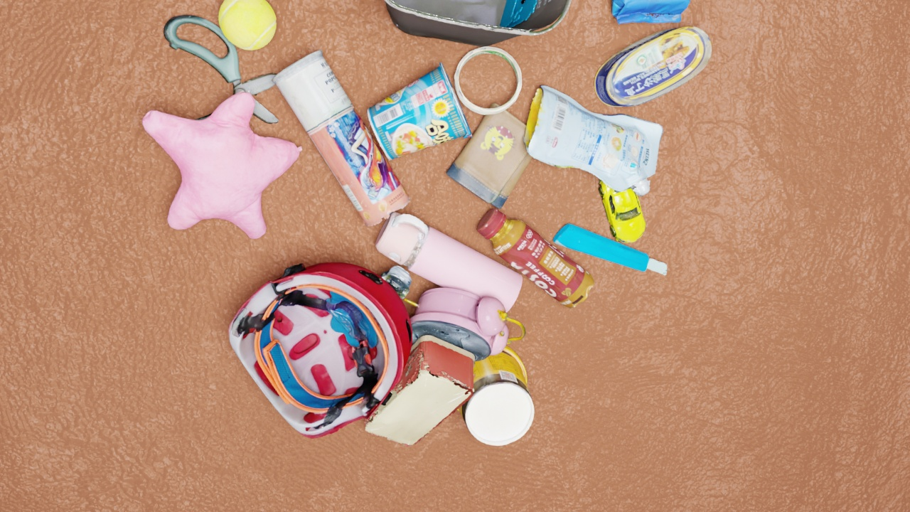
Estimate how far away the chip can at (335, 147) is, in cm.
81.9
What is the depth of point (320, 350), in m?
0.753
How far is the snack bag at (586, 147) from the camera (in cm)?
85.8
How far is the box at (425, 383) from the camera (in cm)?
86.9
